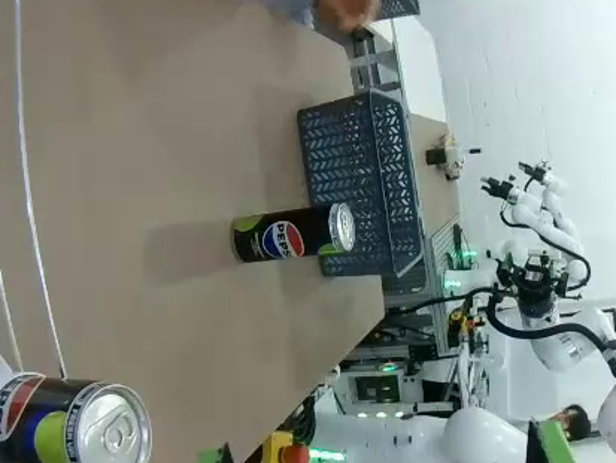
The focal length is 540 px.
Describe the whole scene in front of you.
The view is turned on its side and shows a tan tabletop with a black Pepsi can next to a dark plastic basket, and another can close to the camera. Beyond the table are white robot arms with black cables, along with other equipment, against a white wall. Part of a person's hand can be seen at the edge of the view.
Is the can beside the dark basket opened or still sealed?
The can looks sealed, with its top closed.
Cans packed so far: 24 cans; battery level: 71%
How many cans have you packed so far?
24 cans
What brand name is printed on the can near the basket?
Pepsi
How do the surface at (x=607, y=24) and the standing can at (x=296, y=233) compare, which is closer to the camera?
The standing can at (x=296, y=233)
